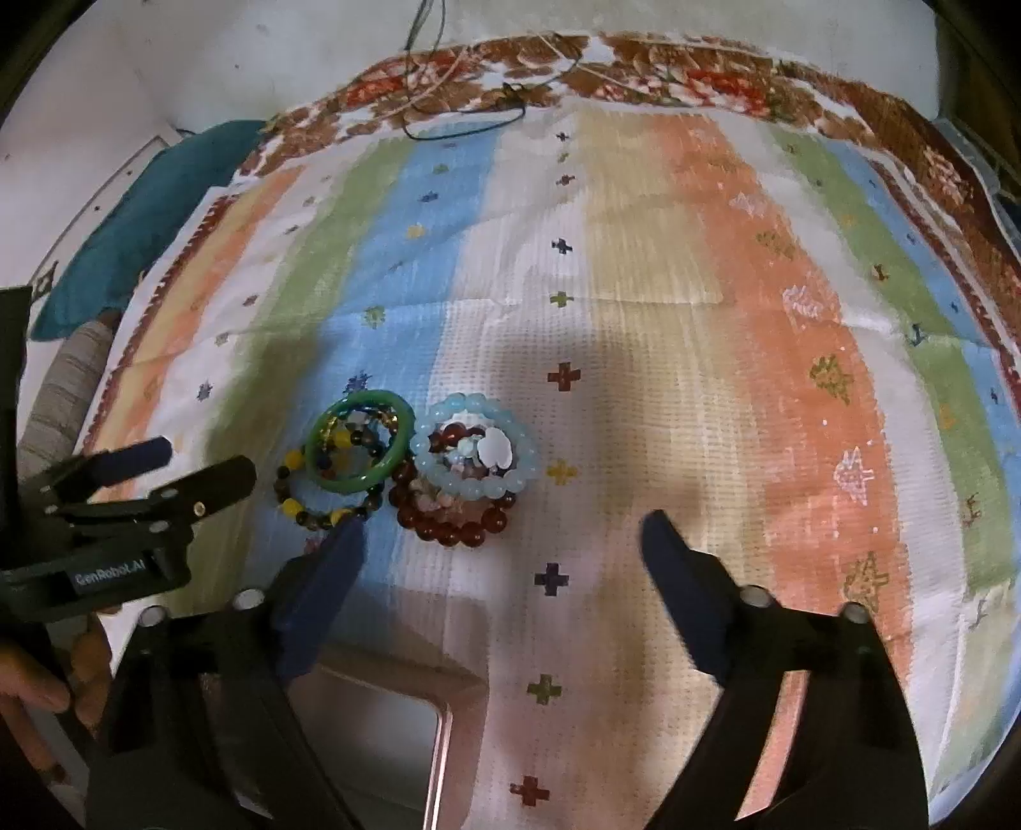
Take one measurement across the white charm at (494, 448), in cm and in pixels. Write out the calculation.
Real size ≈ 2.1 cm
Edges: (494, 427), (494, 467)
Apparent size = 467 - 427 = 40 px
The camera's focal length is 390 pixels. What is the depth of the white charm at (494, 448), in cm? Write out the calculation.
Depth = focal length · real size / apparent size = 390 · 2.1 / 40 = 20.5 cm
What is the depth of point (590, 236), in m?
0.28
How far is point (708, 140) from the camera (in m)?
0.35
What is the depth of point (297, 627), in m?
0.07
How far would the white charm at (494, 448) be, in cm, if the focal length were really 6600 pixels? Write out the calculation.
Depth = focal length · real size / apparent size = 6600 · 2.1 / 40 = 346.5 cm
